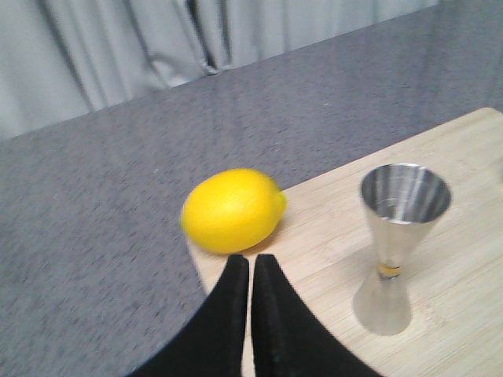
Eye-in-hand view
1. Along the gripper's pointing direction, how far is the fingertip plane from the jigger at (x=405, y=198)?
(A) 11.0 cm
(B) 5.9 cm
A
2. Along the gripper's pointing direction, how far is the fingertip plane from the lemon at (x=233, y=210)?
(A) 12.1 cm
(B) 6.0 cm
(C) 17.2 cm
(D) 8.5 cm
C
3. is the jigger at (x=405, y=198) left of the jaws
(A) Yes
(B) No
B
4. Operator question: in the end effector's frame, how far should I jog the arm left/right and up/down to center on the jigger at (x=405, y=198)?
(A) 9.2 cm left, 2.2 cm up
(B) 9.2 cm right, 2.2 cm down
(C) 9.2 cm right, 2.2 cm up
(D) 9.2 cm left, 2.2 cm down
B
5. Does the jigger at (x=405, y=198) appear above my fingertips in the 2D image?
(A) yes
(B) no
A
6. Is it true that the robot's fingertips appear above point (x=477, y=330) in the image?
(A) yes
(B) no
A
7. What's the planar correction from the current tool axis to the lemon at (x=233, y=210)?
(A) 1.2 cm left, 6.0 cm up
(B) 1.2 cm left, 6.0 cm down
B
